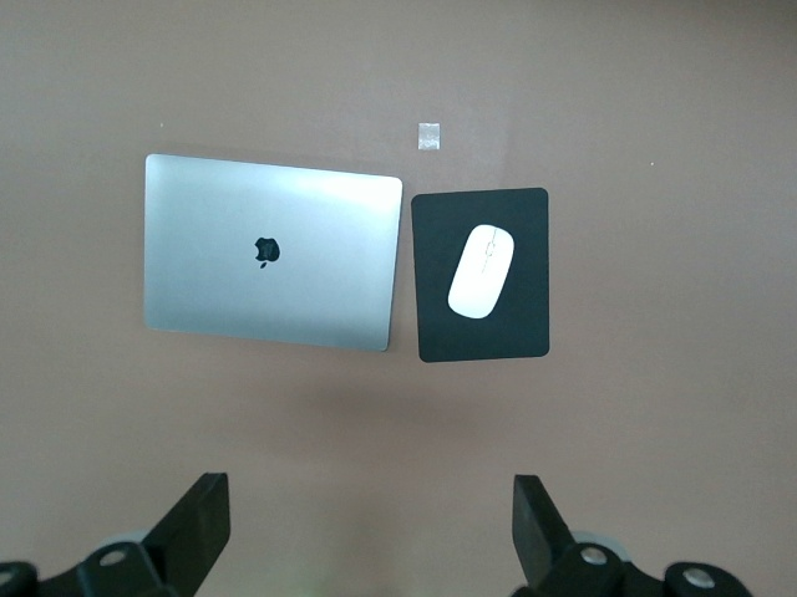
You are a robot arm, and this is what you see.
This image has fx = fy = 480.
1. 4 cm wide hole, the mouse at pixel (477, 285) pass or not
no
